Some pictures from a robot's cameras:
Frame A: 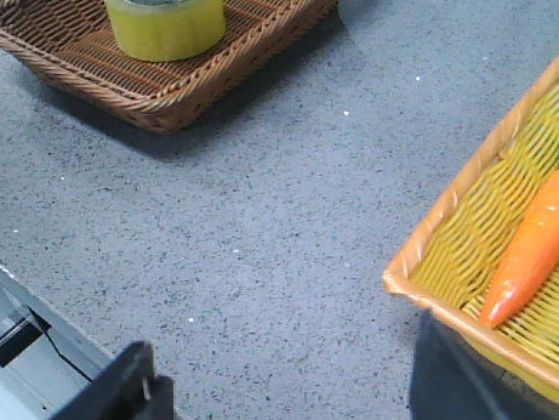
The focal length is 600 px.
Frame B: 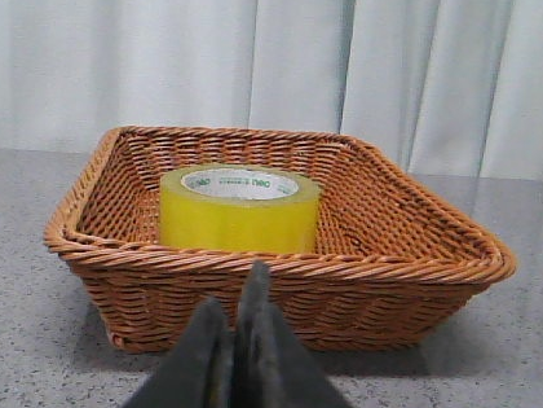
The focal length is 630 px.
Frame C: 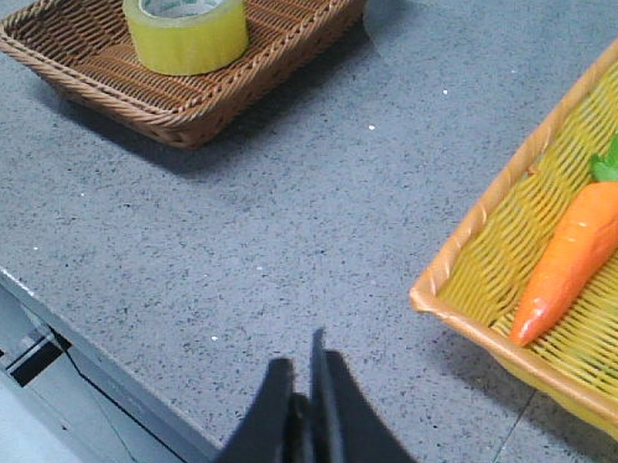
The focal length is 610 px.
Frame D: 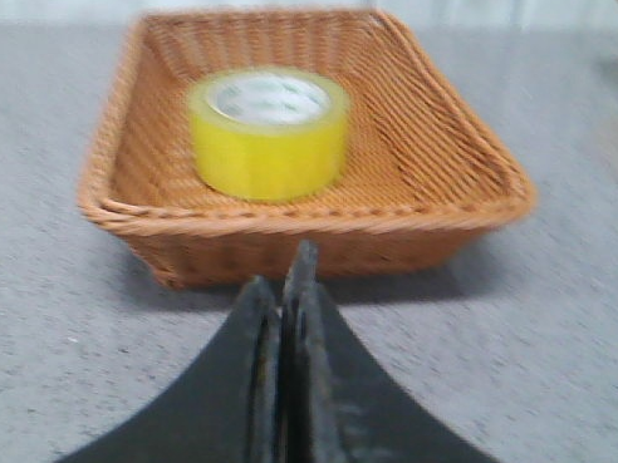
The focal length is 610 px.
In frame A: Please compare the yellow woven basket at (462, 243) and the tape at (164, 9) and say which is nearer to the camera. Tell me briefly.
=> The yellow woven basket, it seems.
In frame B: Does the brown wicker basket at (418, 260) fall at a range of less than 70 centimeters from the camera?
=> Yes
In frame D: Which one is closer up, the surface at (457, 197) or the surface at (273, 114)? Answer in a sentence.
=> The surface at (457, 197) is closer to the camera.
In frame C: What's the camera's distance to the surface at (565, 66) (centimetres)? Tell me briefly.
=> 58.1 centimeters.
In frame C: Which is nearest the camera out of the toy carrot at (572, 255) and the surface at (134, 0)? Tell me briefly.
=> Should be the toy carrot at (572, 255).
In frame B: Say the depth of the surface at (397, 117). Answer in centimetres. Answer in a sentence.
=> The camera is 80.2 centimeters from the surface at (397, 117).
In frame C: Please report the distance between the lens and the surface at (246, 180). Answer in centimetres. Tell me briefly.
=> Looks like 49.1 centimeters.
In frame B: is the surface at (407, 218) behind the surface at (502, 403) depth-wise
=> Yes
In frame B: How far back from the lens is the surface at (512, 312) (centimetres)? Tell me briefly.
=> Depth: 42.9 centimeters.
